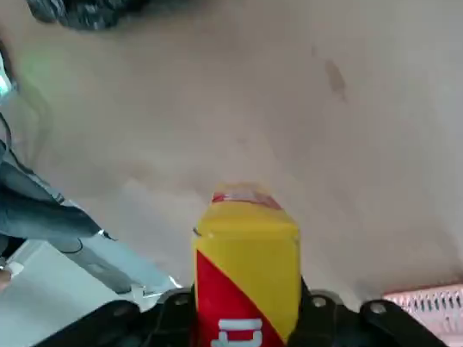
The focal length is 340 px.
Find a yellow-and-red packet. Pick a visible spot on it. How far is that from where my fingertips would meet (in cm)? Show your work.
Where the fingertips would meet: pixel (254, 273), depth ~ 15.6 cm
Yellow-and-red packet: pixel (246, 244), depth ~ 9.7 cm
Forward = object depth - fingertip depth = 9.7 - 15.6 = -5.9 cm
Right of the fingertips ~ 0.1 cm
Down from the fingertips ~ -2.8 cm
Distance = sqrt(forward**2 + right**2 + down**2) = sqrt((-5.9)**2 + 0.1**2 + (-2.8)**2) = 6.5 cm
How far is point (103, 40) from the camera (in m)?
0.525
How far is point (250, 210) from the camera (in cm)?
11.2
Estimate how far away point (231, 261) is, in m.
0.097
